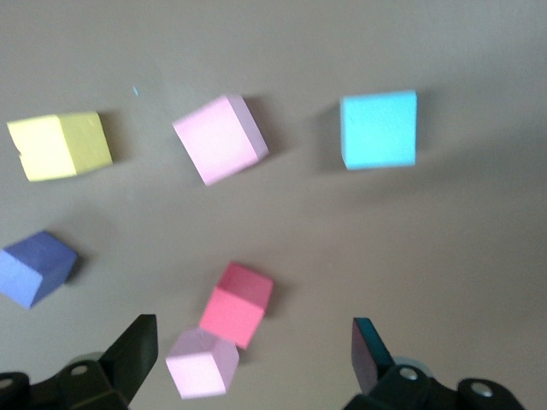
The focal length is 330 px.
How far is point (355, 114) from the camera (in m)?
0.283
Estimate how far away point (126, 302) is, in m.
0.457
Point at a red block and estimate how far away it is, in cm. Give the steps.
Pixel: (237, 304)
Edges: (221, 336), (254, 271)
Apparent span = √((254 − 221)² + (336 − 271)²) = 73 px
Real span ≈ 8.4 cm
Distance from the camera = focal length × real span / apparent span = 330 × 8.4 / 73 = 38.0 cm
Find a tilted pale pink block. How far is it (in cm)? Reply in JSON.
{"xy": [202, 363], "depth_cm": 39.5}
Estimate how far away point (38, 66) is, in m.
0.371
